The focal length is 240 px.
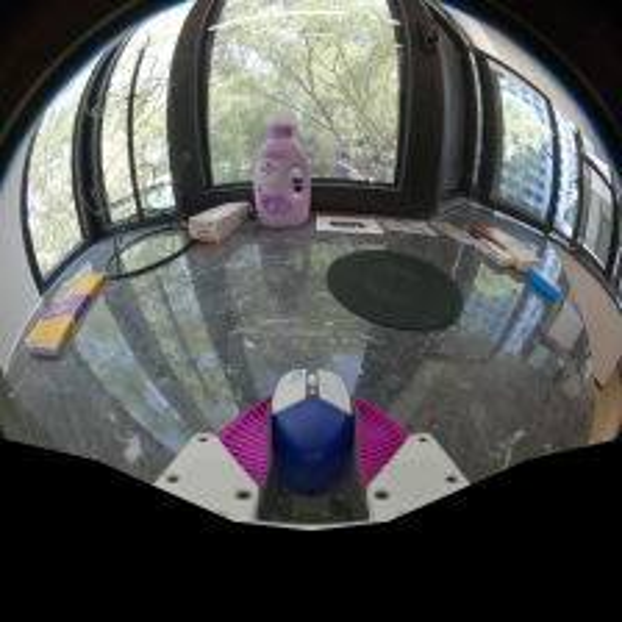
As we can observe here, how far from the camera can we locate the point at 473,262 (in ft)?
1.436

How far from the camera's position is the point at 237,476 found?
0.068m

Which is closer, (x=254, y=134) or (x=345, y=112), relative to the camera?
(x=345, y=112)

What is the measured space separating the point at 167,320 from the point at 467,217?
992mm

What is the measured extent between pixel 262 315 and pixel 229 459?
0.229 m

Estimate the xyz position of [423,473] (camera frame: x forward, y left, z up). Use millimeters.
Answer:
(67, -41, -60)

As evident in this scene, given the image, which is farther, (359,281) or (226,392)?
(359,281)

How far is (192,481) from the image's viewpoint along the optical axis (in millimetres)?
60

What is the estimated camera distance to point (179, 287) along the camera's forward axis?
1.147 feet

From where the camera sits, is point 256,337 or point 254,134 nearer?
point 256,337

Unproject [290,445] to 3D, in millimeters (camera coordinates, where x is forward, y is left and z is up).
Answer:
(106, 10, -67)

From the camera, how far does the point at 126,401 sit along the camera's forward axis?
18.5 centimetres

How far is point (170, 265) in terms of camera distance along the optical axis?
0.414m

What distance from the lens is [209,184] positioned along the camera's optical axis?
58.5cm

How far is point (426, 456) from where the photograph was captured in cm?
7.7

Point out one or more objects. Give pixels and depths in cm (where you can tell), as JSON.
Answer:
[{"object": "yellow sponge", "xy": [62, 323]}, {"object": "round dark mouse mat", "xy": [390, 284], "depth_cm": 35.2}, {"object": "pink detergent bottle", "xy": [279, 173], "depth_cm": 45.9}, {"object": "thin cable", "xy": [154, 256]}, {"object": "glossy grey tabletop", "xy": [223, 320], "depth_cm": 28.9}, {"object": "small white box", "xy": [217, 220], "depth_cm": 45.7}]

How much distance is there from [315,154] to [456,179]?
81.9cm

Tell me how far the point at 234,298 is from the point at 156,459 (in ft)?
0.764
